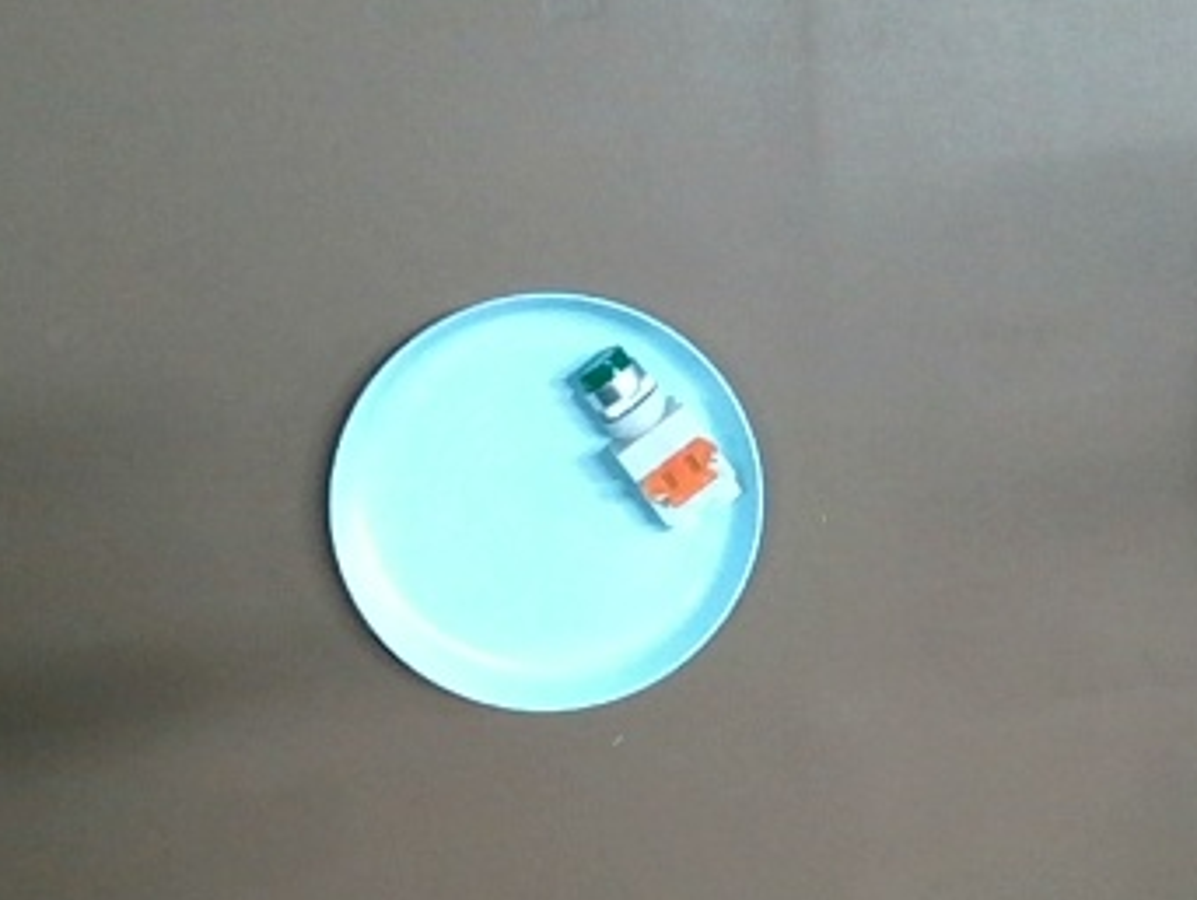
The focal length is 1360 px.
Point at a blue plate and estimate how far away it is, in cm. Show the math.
Location: (456, 562)
Opposite edges: (327, 504), (764, 504)
Span in pixels = 764 − 327 = 437 px
Real span ≈ 18.7 cm
Distance = focal length × real span ÷ span in pixels = 1360 × 18.7 ÷ 437 = 58.2 cm
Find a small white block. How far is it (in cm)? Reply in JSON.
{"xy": [656, 439], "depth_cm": 56.6}
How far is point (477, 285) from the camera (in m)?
0.566
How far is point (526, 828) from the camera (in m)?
0.636
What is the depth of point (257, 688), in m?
0.598
